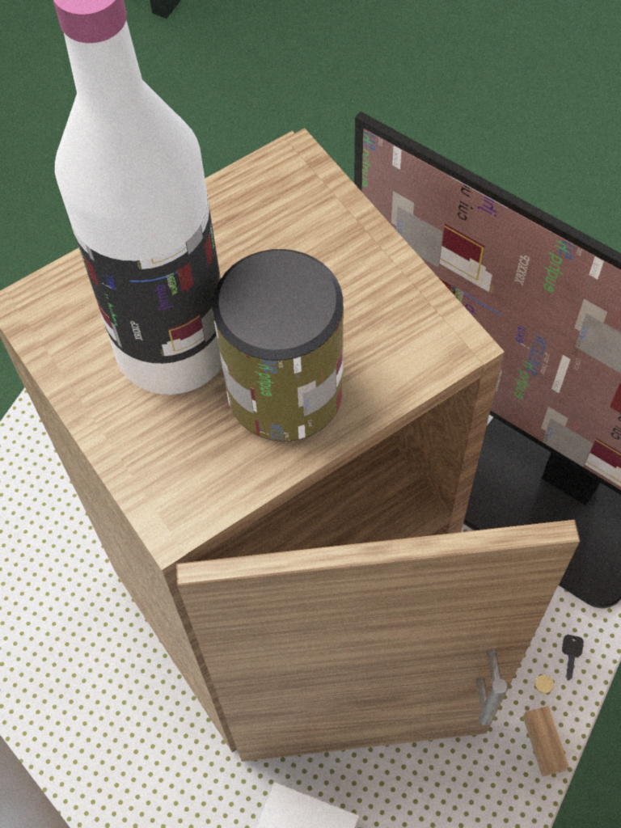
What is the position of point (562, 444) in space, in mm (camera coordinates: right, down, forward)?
(250, 30, 1188)

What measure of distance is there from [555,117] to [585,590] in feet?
4.471

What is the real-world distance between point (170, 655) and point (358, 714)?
24.1cm

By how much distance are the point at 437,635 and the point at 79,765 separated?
48.6cm

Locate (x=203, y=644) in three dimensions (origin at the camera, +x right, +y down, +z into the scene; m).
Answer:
(-0.073, 0.157, 0.818)

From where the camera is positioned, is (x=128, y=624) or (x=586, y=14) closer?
(x=128, y=624)

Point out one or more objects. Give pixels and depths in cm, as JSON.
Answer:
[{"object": "coin", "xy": [544, 684], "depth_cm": 120.0}, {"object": "key", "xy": [572, 652], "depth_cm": 121.3}]

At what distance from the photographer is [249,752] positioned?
44.75 inches

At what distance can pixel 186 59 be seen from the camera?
2.439 m

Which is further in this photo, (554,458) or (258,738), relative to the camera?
(554,458)

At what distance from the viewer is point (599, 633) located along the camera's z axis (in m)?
1.225

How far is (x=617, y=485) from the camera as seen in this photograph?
1181 millimetres

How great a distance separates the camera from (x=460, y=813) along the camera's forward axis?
114.7 cm

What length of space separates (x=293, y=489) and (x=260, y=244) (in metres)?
0.183

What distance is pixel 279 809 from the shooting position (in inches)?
43.86

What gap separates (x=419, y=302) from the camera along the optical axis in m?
0.797

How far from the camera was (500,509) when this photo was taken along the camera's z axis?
1.280 metres

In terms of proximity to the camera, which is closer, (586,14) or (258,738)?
(258,738)
